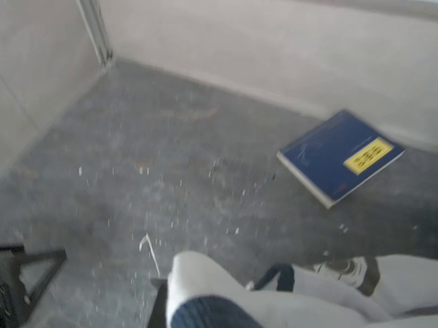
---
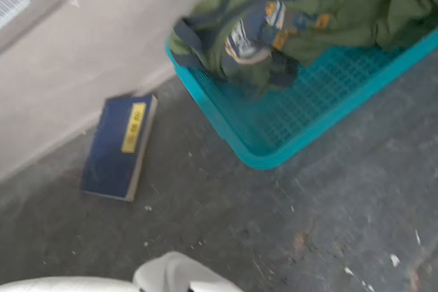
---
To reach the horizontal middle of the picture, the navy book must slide right.
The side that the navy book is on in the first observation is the right.
